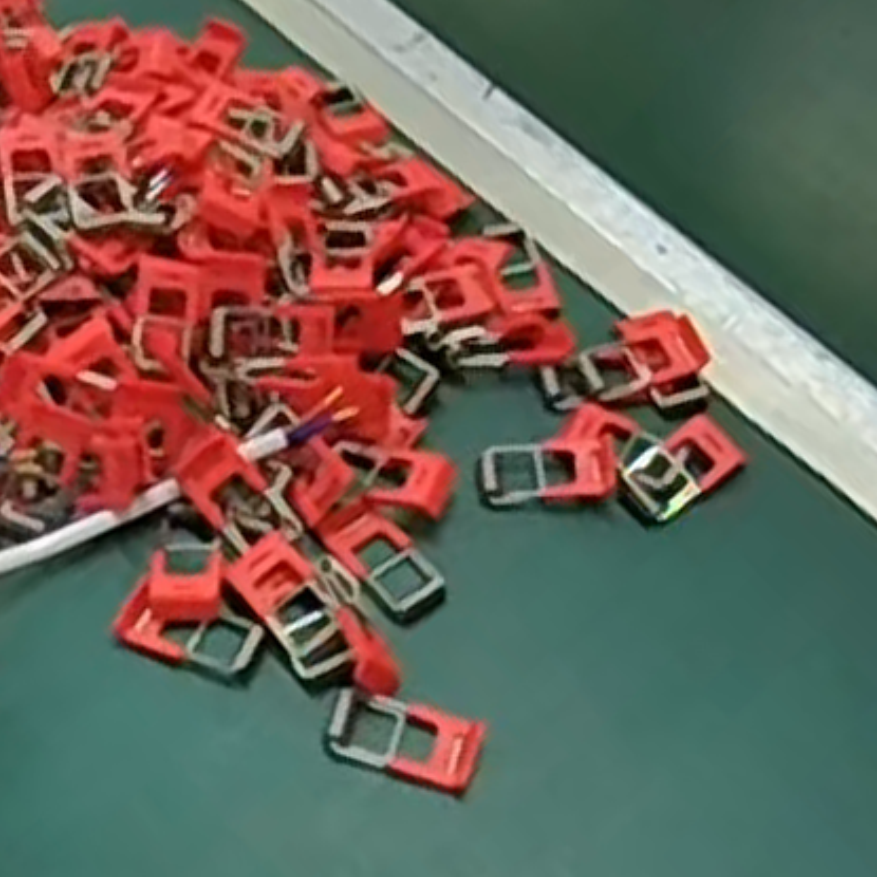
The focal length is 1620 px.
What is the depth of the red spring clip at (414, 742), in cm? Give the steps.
Edge pixels: (328, 716), (479, 763)
Physical size ≈ 3.9 cm
Apparent size = √((479 - 328)² + (763 - 716)²) = 158 px
Distance from the camera = focal length · physical size / apparent size = 1620 · 3.9 / 158 = 40.0 cm
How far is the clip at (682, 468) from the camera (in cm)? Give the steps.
Edge pixels: (625, 502), (727, 432)
Physical size ≈ 3.5 cm
Apparent size = √((727 - 625)² + (502 - 432)²) = 124 px
Distance from the camera = focal length · physical size / apparent size = 1620 · 3.5 / 124 = 45.7 cm
